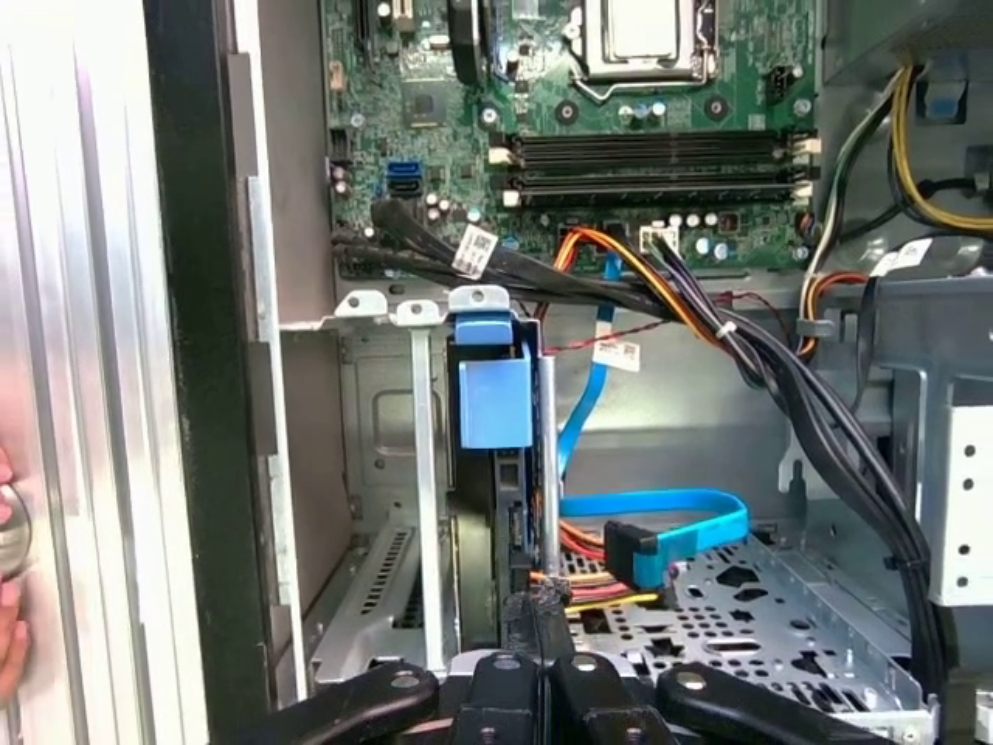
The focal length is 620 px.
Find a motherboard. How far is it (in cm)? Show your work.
Location: (525, 120)
Endpoints: (328, 135), (815, 135)
Size in pixels = 815 - 328 = 487 px
Actual size ≈ 23.7 cm
Distance from the camera = focal length · actual size / size in pixels = 620 · 23.7 / 487 = 30.2 cm
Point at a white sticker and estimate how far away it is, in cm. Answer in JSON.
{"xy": [477, 244], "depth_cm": 24.3}
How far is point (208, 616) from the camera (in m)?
0.17
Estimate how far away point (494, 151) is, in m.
0.29
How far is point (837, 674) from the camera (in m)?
0.22
